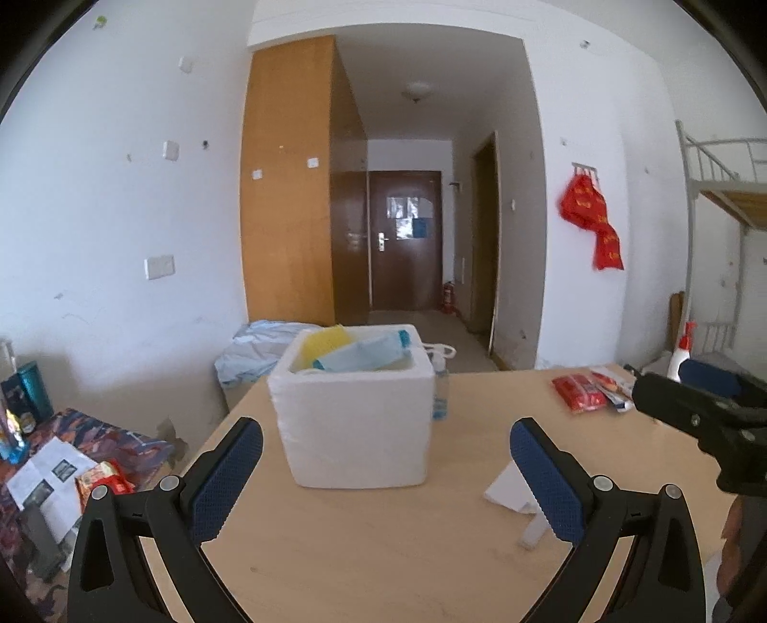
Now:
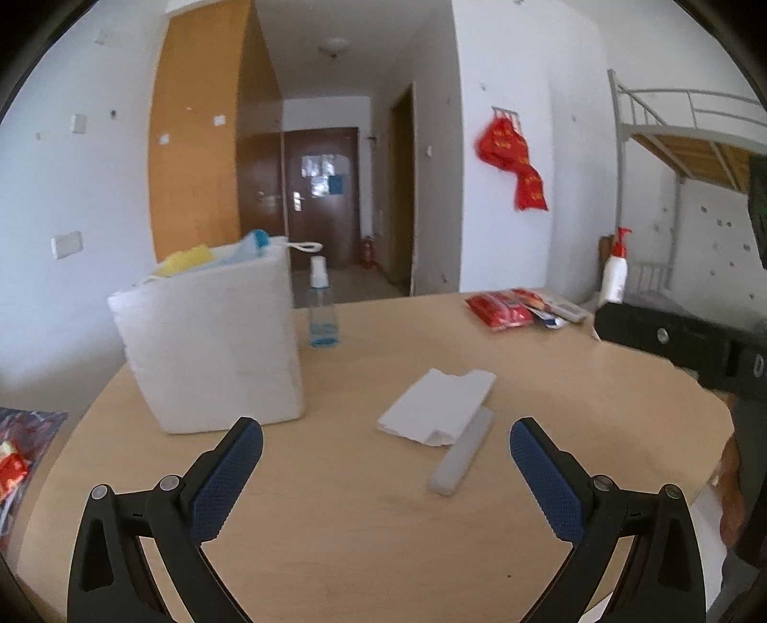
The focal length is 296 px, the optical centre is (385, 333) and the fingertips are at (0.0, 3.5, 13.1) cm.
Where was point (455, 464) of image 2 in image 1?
[537, 527]
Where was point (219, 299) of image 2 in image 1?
[383, 400]
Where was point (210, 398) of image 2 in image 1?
[352, 466]
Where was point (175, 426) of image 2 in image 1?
[310, 482]
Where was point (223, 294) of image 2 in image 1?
[387, 397]
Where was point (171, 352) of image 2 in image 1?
[328, 432]
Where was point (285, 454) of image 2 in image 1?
[412, 512]
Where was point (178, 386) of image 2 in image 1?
[325, 456]
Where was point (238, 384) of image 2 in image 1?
[380, 458]
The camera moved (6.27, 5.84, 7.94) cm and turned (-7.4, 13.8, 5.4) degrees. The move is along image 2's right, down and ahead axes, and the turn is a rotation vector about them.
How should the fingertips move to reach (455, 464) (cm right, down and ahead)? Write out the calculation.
Same point in image 1: (537, 527)
Lens distortion: too large to triangulate
Estimated depth ~ 21.7 cm
Right of the camera ~ 5.6 cm
Down from the camera ~ 10.6 cm
From the fingertips = (right, down, depth) - fingertips = (5.6, 10.6, 21.7) - (0.0, 3.5, 13.1) = (5.6, 7.1, 8.6) cm
Is that point where the fingertips would close? no
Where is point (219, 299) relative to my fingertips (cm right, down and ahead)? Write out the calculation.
Same point in image 1: (383, 400)
Lens distortion: too large to triangulate
Estimated depth ~ 20.6 cm
Right of the camera ~ -13.1 cm
Down from the camera ~ -2.7 cm
From the fingertips = (right, down, depth) - fingertips = (-13.1, -2.7, 20.6) - (0.0, 3.5, 13.1) = (-13.1, -6.2, 7.5) cm
Is that point where the fingertips would close? no
